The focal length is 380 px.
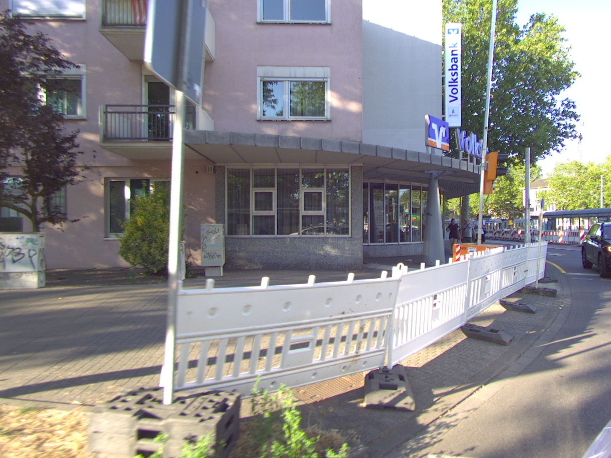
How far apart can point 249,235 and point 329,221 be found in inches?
94.1

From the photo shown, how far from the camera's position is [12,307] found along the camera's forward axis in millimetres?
6427

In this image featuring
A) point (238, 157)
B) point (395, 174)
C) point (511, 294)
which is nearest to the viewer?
point (511, 294)

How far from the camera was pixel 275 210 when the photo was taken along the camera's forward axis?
1117 cm

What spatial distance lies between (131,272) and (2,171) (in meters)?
3.50

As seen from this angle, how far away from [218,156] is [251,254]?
9.34 ft

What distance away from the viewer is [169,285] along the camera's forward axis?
8.37 m

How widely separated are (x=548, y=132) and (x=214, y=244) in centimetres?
2684

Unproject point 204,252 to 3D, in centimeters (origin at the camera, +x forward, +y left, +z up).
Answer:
(951, 249, -56)

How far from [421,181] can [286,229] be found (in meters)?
7.62

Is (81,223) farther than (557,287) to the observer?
Yes

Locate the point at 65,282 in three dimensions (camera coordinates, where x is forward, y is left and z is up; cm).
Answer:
(880, 537, -115)

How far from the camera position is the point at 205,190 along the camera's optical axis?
36.9ft

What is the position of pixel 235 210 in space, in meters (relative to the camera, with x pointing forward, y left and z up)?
(11.37, 2.08, 0.53)

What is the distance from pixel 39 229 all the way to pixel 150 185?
2968 mm

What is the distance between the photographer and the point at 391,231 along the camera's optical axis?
51.3 feet

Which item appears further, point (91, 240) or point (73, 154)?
point (91, 240)

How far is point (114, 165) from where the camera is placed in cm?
1127

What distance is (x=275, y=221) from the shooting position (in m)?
11.2

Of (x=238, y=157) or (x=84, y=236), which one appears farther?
(x=84, y=236)

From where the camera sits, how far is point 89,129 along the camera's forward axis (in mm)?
11275

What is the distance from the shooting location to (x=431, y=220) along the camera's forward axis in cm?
1300

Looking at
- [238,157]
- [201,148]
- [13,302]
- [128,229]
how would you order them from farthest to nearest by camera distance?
1. [238,157]
2. [201,148]
3. [128,229]
4. [13,302]
